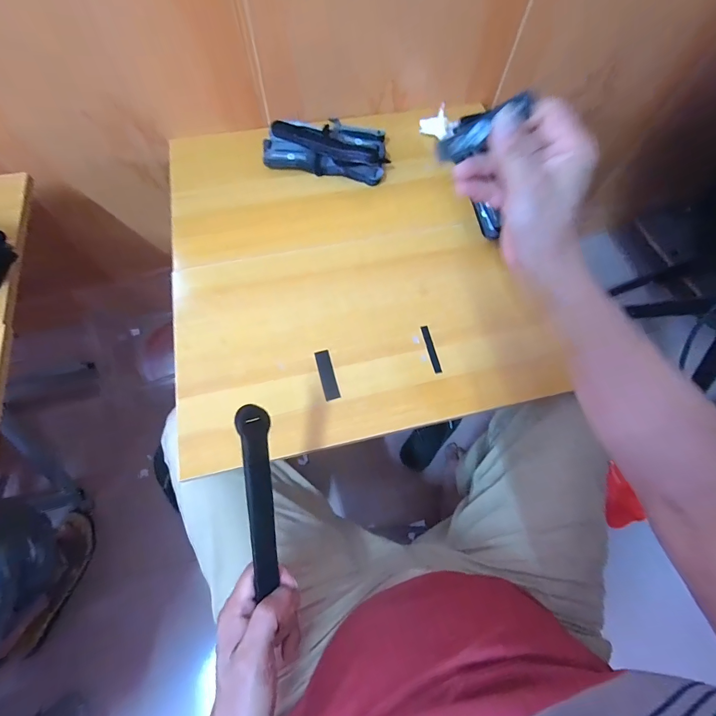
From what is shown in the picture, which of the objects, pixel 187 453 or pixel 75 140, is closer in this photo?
pixel 187 453

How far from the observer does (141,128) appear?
0.598 m

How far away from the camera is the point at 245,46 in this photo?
1.792ft

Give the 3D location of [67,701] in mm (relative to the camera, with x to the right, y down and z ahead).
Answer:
(-559, 661, 678)

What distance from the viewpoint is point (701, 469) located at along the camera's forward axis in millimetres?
271

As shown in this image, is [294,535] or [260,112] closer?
[294,535]

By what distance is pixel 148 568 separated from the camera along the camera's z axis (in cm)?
88.8

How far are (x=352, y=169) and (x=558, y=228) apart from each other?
16.46 inches

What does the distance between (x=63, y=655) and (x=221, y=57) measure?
44.34 inches

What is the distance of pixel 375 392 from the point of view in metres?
0.463

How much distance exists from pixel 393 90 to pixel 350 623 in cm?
82.9

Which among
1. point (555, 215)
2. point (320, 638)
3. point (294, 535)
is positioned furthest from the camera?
point (294, 535)

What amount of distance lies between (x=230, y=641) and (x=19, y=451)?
695 millimetres

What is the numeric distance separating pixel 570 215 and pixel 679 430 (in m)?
0.192

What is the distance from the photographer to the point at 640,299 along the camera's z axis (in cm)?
120.0

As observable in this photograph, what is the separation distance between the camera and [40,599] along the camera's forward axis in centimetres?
67.5

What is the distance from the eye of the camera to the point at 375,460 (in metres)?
0.924

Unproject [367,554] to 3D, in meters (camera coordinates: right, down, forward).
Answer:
(0.012, 0.267, 0.477)

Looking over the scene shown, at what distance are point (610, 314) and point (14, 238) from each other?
78.0 centimetres

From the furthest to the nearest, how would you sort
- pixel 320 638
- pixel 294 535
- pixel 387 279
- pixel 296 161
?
pixel 296 161 → pixel 387 279 → pixel 294 535 → pixel 320 638

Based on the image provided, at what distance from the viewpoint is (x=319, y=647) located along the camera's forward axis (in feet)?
1.211

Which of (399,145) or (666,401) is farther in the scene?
(399,145)

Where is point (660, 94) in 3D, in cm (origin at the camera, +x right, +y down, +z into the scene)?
(69.0, -60.2, 80.3)
